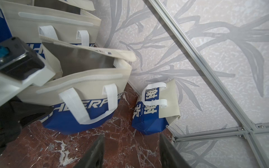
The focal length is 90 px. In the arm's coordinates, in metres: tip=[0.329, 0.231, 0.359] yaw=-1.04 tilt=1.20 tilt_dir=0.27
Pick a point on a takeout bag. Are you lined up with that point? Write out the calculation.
Takeout bag: pixel (90, 85)
Spot straight below the gripper: (74, 155)
Gap right in the image ≈ -0.046 m, after correcting for the viewing angle (in raw pixels, the point is right of the landing spot)
Gap up in the image ≈ 0.086 m
Image right, in the arm's axes = (cos(yaw), sin(yaw)) = (cos(-1.04), sin(-1.04)) = (0.506, -0.862)
Image up, in the arm's axes = (-sin(yaw), cos(yaw)) = (0.862, 0.506)
Move = gap right · image right + gap up · image up = -0.046 · (0.506, -0.862) + 0.086 · (0.862, 0.506) = (0.051, 0.083) m
Goal = tip + move = (0.329, 0.231) + (0.051, 0.083) = (0.380, 0.314) m
Distance to move = √(0.051² + 0.083²) = 0.097 m
Lined up (within 0.02 m)? 0.097 ≥ 0.02, so no
